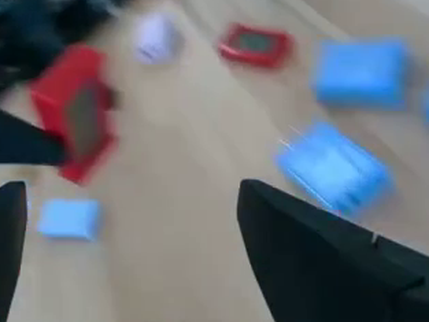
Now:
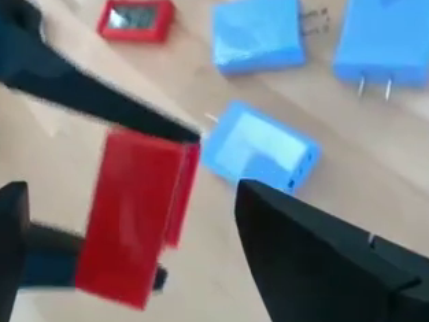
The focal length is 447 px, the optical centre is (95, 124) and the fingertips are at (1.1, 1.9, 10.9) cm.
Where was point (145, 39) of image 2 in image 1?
[257, 61]
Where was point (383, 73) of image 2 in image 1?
out of view
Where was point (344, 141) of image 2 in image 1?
[417, 177]
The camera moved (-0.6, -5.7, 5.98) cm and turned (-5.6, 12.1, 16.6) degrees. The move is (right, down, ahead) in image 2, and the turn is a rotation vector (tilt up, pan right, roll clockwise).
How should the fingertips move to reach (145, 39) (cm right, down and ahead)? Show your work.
Same point in image 1: (257, 61)
Lens distortion: small
With the camera's turn undone = (257, 61) rotated by (5.6, -12.1, -16.6) degrees = (130, -9)
Shift in y = -9 - 39 = -48 px
Pixels from centre = -9 - 124 = -133 px
Depth = (focal length × move down - pixels from centre × move ahead) / shift = (447 × (-5.7) - (-133) × 5.98) / (-48) = (-2547.9 - (-795.34)) / (-48) = -1752.56 / (-48) = 36.5 cm
Right of the camera = (x - centre x) × depth / focal length = (145 - 95) × 36.5 / 447 = 4.1 cm
Down from the camera = (y - centre y) × depth / focal length = (39 - 124) × 36.5 / 447 = -6.9 cm
Offset = (right, down, depth) - fingertips = (4.1, -6.9, 36.5) - (1.1, 1.9, 10.9) = (3.0, -8.8, 25.6) cm
Between the fingers? no
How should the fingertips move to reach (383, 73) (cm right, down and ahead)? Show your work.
Same point in image 1: out of view, so can't triangulate
Depth ≈ 24.8 cm
Right of the camera = (x - centre x) × depth / focal length = (383 - 95) × 24.8 / 447 = 16.0 cm
Down from the camera = (y - centre y) × depth / focal length = (73 - 124) × 24.8 / 447 = -2.8 cm
Offset = (right, down, depth) - fingertips = (16.0, -2.8, 24.8) - (1.1, 1.9, 10.9) = (14.9, -4.7, 13.9) cm
Between the fingers? no
